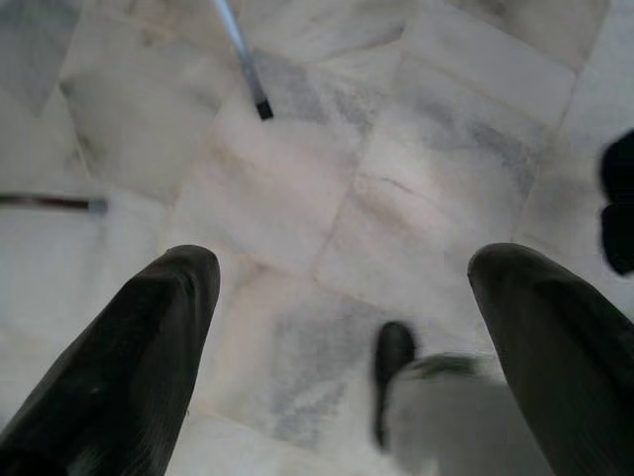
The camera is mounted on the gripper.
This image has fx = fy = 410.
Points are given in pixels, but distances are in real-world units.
Distance between the spot at x=246, y=440 and the spot at x=192, y=231 please

approximately 339 mm

Distance between the spot at x=348, y=319 and the spot at x=87, y=84 please

approximately 654 mm

Distance between the spot at x=307, y=426 and the spot at x=201, y=155 please

approximately 472 mm

What's the distance to the spot at x=246, y=440 from the camera position?

approximately 614 mm

What is the depth value of the spot at x=192, y=231?

approximately 666 mm

